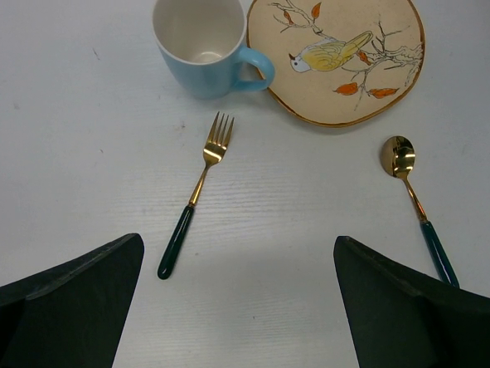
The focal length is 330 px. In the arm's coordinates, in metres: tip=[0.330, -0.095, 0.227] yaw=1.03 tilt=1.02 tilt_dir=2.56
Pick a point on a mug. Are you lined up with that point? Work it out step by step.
Mug: pixel (206, 46)
Going straight down, the gripper lands at: (235, 245)
Error right in the image ≈ -0.034 m
Error up in the image ≈ 0.218 m
Image right, in the arm's axes = (cos(yaw), sin(yaw)) = (cos(1.03), sin(1.03)) = (0.515, 0.857)
Image up, in the arm's axes = (-sin(yaw), cos(yaw)) = (-0.857, 0.515)
Move = error right * image right + error up * image up = -0.034 * (0.515, 0.857) + 0.218 * (-0.857, 0.515) = (-0.204, 0.083) m
New position = tip + move = (0.330, -0.095) + (-0.204, 0.083) = (0.126, -0.012) m
Distance to move = sqrt((-0.204)^2 + 0.083^2) = 0.220 m
Lined up (within 0.02 m)? 0.220 >= 0.02, so no
